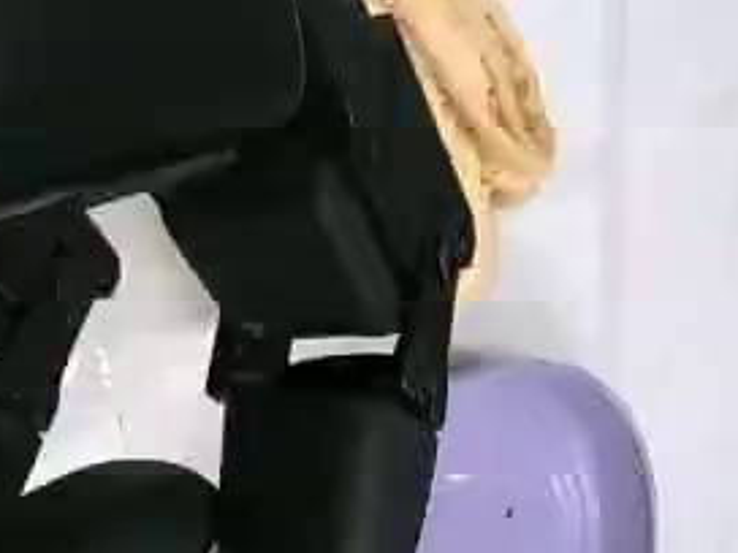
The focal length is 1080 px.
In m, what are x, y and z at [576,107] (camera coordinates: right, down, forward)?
(0.061, -0.050, 0.328)

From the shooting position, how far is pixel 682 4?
358mm

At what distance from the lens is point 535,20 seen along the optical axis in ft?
1.003

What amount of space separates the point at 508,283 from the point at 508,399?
0.035 meters

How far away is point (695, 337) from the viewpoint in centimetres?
41.0

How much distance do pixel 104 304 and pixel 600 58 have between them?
0.598 feet

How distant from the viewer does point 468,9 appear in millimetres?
207

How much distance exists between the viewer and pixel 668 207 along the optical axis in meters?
0.378

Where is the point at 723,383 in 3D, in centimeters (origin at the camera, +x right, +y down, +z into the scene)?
(14.3, 4.4, 43.6)

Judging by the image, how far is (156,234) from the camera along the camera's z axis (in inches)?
8.88

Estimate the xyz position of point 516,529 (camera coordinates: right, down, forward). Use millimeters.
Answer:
(47, 82, 339)

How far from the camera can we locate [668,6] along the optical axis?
1.158 feet

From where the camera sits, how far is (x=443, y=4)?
0.199m

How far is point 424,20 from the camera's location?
0.194m
